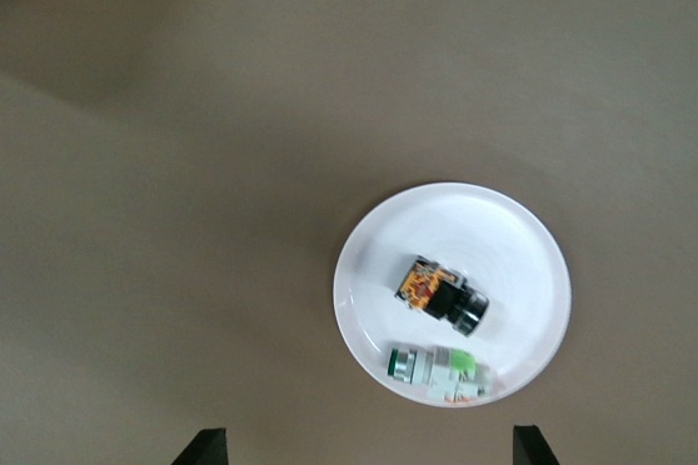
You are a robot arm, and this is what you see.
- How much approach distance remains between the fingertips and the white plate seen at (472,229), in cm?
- 21.5 cm
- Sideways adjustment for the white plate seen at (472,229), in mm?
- right by 67 mm
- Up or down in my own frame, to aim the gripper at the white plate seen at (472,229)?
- up
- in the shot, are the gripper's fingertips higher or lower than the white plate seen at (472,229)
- lower
